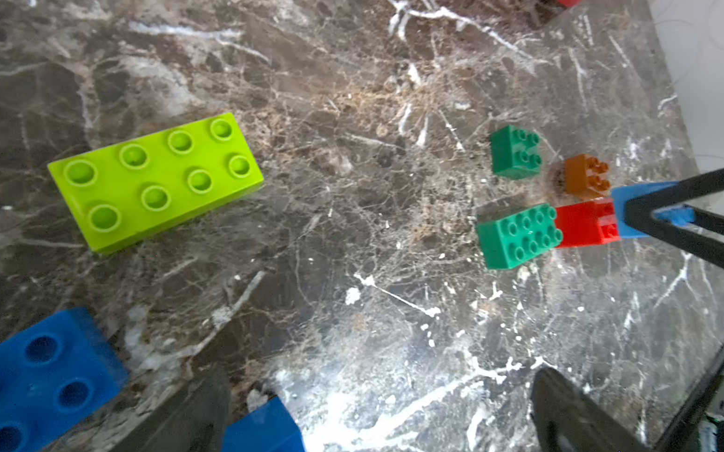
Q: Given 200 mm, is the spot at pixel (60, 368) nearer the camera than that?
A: yes
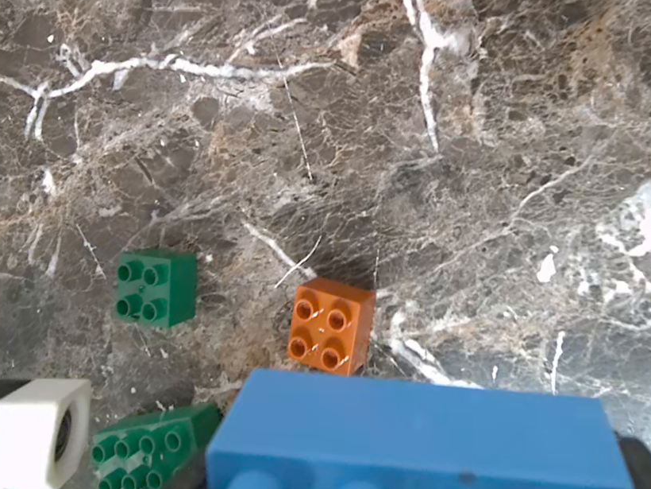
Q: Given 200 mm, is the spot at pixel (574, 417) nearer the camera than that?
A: yes
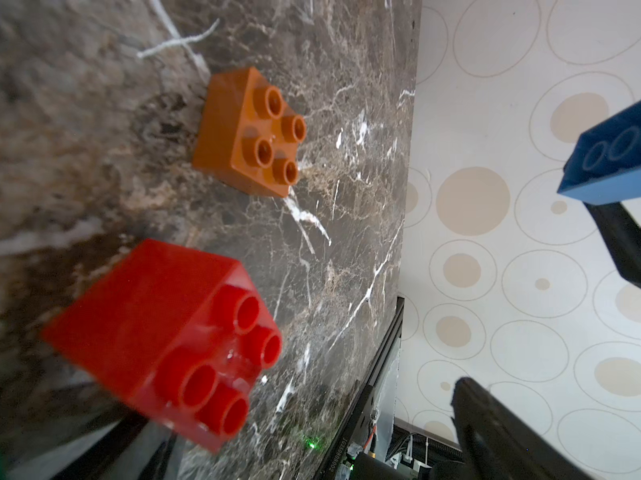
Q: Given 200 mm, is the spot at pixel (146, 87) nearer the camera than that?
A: yes
